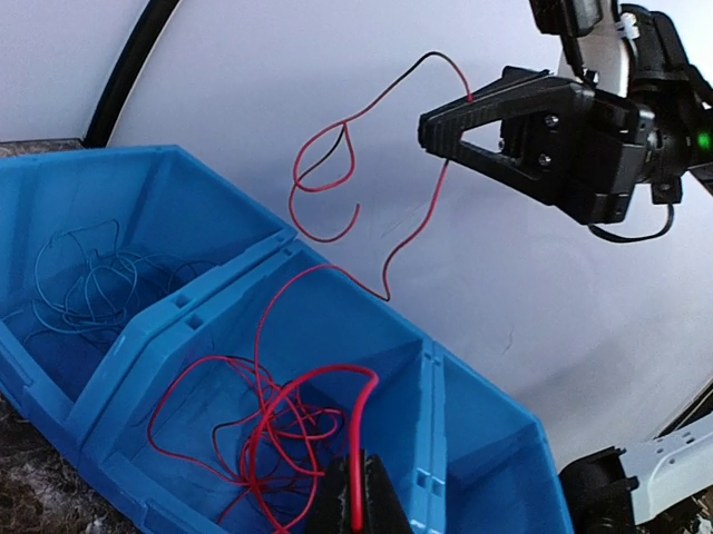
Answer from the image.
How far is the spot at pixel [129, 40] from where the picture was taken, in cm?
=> About 43 cm from the camera.
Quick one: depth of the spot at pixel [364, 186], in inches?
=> 17 in.
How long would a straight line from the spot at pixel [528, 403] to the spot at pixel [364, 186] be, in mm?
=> It comes to 366 mm.
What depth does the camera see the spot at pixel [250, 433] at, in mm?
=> 268 mm or so.
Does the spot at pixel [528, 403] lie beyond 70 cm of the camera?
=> No
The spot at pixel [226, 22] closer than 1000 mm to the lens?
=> Yes
